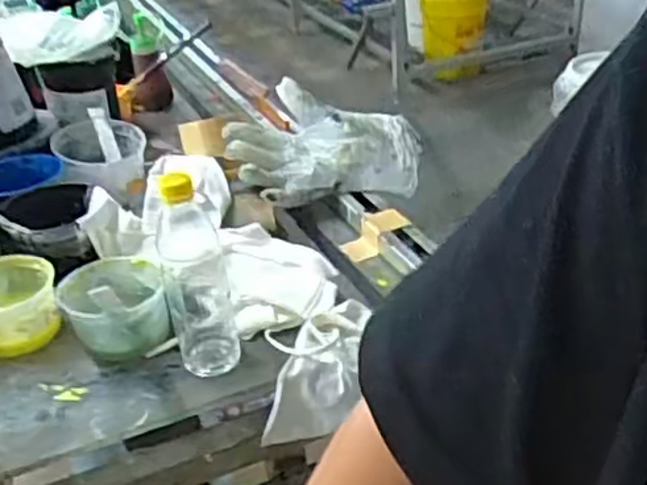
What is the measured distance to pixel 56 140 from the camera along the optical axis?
126.2 cm

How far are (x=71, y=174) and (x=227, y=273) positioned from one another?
0.352 m

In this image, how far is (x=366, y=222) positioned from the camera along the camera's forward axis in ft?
3.373

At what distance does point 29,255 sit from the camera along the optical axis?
0.958 metres

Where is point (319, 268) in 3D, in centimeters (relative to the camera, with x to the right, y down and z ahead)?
(-0.3, 3.4, 95.2)

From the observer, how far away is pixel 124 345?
2.823 feet

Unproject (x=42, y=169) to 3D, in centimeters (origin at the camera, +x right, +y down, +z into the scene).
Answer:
(-40.1, -9.9, 119.0)

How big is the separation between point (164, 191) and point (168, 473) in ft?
0.941

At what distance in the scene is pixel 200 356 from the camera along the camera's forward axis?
83.3cm

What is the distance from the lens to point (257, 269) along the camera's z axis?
3.100 feet

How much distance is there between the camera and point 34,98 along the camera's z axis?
1.262 metres

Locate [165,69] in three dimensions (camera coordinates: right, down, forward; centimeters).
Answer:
(-29.0, -31.3, 155.3)

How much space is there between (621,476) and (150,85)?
1361 millimetres

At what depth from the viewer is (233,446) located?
2.688ft

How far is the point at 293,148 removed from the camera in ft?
3.790

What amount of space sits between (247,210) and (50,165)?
32.1cm
